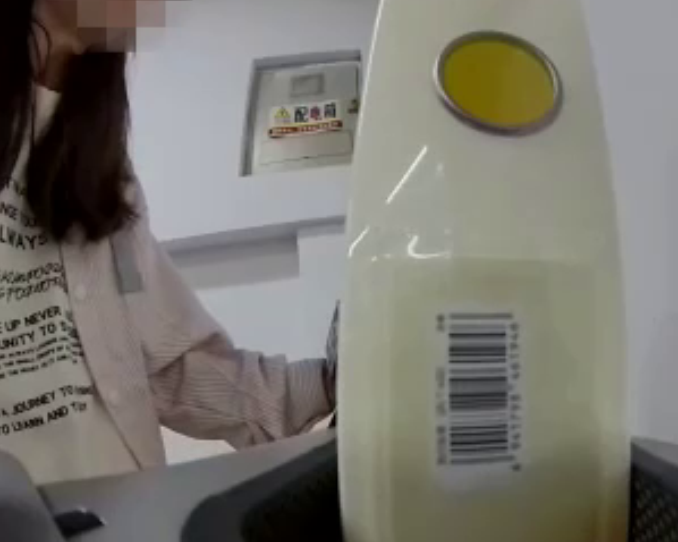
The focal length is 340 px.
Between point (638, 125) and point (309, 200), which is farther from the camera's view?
point (309, 200)

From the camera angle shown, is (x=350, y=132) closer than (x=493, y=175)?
No

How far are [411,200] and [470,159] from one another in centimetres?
1.8

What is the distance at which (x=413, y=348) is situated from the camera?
0.074 metres

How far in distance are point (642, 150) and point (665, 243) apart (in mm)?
169

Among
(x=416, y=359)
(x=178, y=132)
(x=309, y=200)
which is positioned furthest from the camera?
(x=178, y=132)

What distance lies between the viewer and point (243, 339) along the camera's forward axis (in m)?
1.279

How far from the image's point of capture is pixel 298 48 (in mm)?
1305

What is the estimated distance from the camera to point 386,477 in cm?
7.2

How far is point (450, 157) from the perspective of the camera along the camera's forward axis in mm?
79

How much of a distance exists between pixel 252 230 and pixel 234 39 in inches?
33.71

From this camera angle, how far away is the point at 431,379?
7.2cm

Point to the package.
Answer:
(486, 354)

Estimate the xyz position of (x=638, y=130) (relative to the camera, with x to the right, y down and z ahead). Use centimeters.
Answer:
(47.8, -24.5, 39.2)

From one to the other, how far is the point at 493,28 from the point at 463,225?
6.3 cm

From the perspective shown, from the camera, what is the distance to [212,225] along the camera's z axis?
1225 mm

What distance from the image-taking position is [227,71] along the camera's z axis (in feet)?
4.390

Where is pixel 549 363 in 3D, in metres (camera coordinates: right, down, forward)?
(0.046, 0.022, 0.065)
